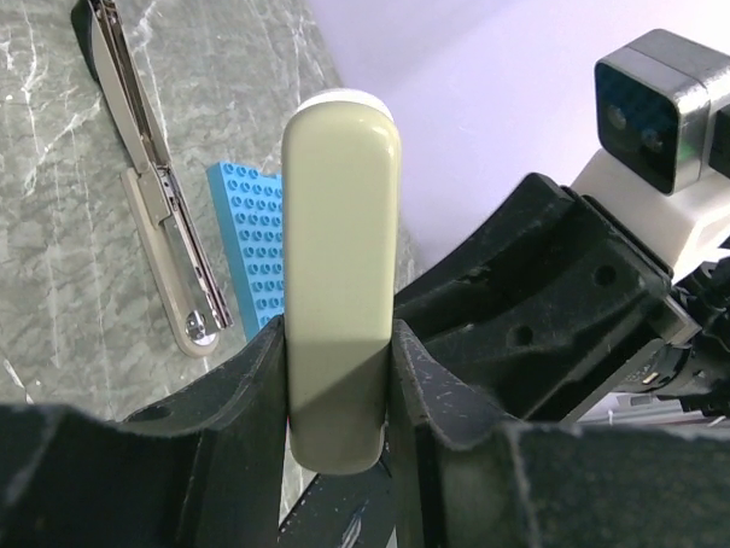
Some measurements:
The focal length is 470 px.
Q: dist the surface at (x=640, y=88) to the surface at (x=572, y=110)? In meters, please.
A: 0.586 m
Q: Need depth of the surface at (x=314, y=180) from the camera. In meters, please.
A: 0.108 m
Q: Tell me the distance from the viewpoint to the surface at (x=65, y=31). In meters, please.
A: 0.351 m
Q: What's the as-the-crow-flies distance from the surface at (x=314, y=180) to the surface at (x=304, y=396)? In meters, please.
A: 0.057 m
